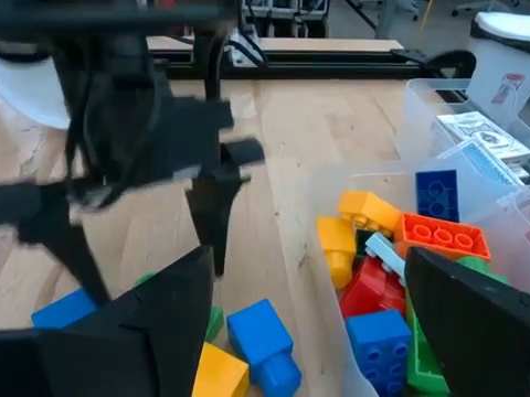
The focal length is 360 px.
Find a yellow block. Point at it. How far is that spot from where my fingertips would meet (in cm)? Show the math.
Where the fingertips would meet: at (315, 260), depth ~ 10.9 cm
Yellow block: at (335, 229), depth ~ 29.2 cm
Forward = object depth - fingertip depth = 29.2 - 10.9 = 18.3 cm
Right of the fingertips ~ 3.4 cm
Down from the fingertips ~ 0.6 cm
Straight-line distance = sqrt(forward**2 + right**2 + down**2) = sqrt(18.3**2 + 3.4**2 + 0.6**2) = 18.6 cm
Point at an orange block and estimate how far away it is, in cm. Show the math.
Position in the image: (452, 238)
Opposite edges: (395, 234), (483, 238)
Apparent size = sqrt((483 - 395)**2 + (238 - 234)**2) = 88 px
True size ~ 6.7 cm
Depth = focal length * true size / apparent size = 360 * 6.7 / 88 = 27.4 cm
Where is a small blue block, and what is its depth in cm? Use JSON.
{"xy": [437, 191], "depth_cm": 30.0}
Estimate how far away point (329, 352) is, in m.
0.255
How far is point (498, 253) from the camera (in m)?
0.276
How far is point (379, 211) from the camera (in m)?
0.291
